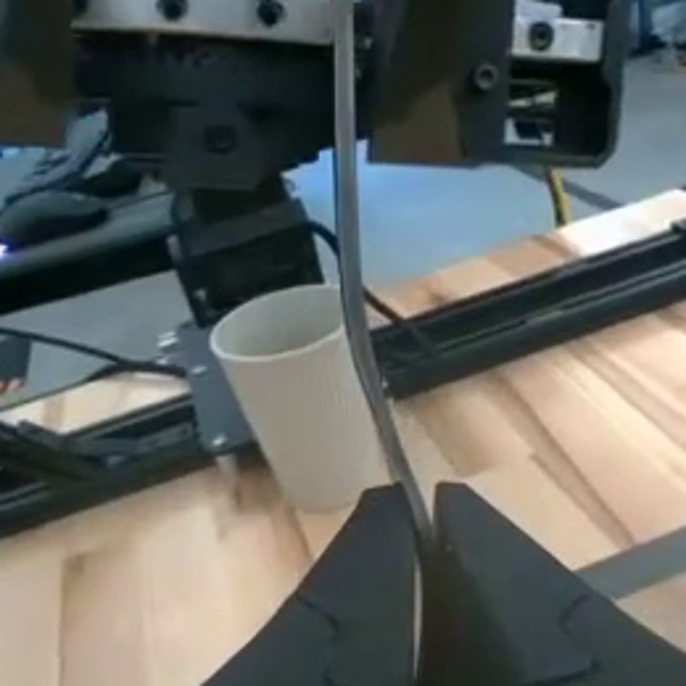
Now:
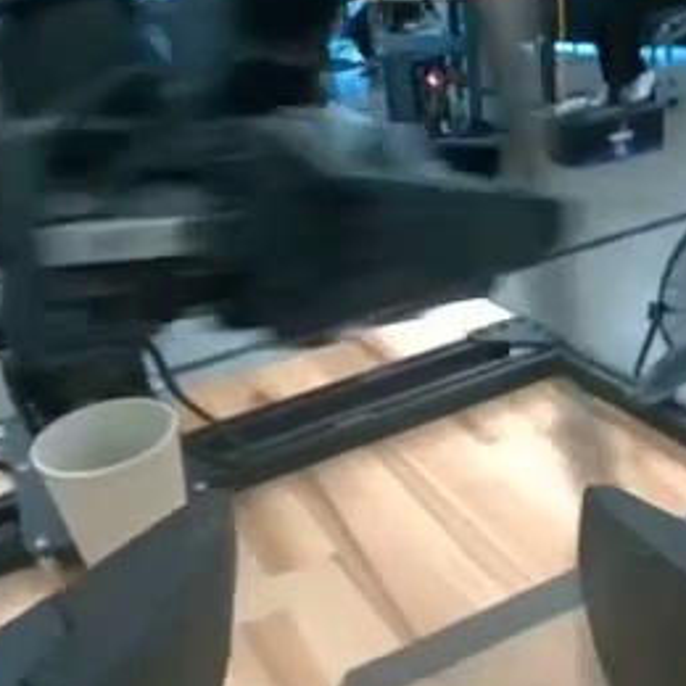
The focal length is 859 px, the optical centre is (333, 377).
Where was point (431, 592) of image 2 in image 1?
[650, 496]
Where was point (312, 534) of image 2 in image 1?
[507, 434]
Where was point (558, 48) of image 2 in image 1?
out of view
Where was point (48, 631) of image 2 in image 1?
on the gripper
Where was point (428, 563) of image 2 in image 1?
[644, 464]
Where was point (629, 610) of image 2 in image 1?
on the gripper
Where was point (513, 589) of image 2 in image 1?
out of view
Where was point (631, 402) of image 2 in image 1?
out of view
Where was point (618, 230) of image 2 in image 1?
out of view
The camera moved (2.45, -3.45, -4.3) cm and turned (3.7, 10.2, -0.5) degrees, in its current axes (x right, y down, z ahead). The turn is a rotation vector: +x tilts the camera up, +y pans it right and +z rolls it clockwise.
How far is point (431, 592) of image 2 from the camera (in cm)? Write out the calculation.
In image 1: (650, 496)
Lens distortion: small
Without the rotation = (650, 496) rotated by (-3.7, -10.2, 0.5) degrees = (486, 548)
Shift in x = 486 - 431 = 55 px
Pixels from centre = 486 - 333 = 153 px
Depth = (focal length * move right - pixels from centre * move ahead) / shift = (859 * 2.45 - 153 * (-4.3)) / 55 = (2104.55 - (-657.9)) / 55 = 2762.45 / 55 = 50.2 cm
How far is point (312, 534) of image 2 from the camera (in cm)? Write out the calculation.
In image 1: (507, 434)
Lens distortion: small
Without the rotation = (507, 434) rotated by (-3.7, -10.2, 0.5) degrees = (352, 489)
Shift in y = 489 - 534 = -45 px
Pixels from centre = 489 - 377 = 112 px
Depth = (focal length * move down - pixels from centre * move ahead) / shift = (859 * (-3.45) - 112 * (-4.3)) / (-45) = (-2963.55 - (-481.6)) / (-45) = -2481.95 / (-45) = 55.2 cm
